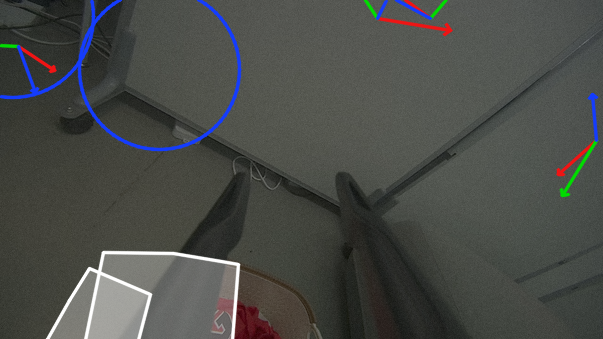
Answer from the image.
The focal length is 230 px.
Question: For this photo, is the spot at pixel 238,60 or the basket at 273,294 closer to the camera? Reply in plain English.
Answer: I'd say the basket at 273,294.

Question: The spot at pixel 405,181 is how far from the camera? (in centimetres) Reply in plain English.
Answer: Roughly 87.8 centimetres from the viewpoint.

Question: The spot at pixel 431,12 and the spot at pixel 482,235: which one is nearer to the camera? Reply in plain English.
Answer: The spot at pixel 431,12 is closer.

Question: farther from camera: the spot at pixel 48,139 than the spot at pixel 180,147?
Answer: No.

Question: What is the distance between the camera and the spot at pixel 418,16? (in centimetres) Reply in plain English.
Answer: 55.2 centimetres or so.

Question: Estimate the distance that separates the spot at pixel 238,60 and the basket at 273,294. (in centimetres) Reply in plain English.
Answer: Roughly 58.3 centimetres in a straight line.

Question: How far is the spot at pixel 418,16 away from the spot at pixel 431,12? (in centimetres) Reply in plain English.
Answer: Roughly 3.2 centimetres in a straight line.

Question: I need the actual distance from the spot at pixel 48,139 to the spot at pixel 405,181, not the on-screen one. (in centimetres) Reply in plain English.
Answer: Just about 106.7 centimetres.

